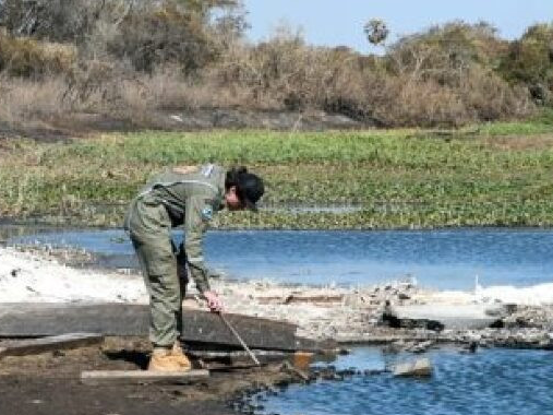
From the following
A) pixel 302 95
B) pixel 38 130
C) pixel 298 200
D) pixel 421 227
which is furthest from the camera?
pixel 302 95

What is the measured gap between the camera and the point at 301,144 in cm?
4660

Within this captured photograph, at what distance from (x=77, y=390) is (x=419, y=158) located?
28923mm

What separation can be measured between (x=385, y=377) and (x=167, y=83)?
4755cm

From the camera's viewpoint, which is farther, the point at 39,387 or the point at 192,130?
the point at 192,130

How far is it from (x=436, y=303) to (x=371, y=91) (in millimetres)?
49479

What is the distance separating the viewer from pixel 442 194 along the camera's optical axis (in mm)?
33062

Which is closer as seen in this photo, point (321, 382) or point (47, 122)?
point (321, 382)

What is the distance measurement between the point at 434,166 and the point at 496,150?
5.93m

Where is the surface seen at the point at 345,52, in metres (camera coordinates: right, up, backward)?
(2.50, 5.61, -71.02)

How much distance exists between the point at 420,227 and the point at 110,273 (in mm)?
7809

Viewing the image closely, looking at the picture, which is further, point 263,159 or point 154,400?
point 263,159

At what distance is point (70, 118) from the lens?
2109 inches

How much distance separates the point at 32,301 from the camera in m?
16.1

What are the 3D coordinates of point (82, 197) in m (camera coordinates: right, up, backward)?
(-3.26, 0.17, -33.03)

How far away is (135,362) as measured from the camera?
1455 centimetres

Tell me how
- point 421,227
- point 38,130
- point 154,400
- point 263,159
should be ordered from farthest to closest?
point 38,130 > point 263,159 > point 421,227 > point 154,400

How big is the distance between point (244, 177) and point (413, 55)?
207ft

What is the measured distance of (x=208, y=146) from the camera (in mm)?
45021

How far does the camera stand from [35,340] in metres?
15.0

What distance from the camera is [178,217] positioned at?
541 inches

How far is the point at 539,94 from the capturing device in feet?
256

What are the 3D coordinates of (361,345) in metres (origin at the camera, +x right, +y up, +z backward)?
(0.69, -1.12, -15.74)
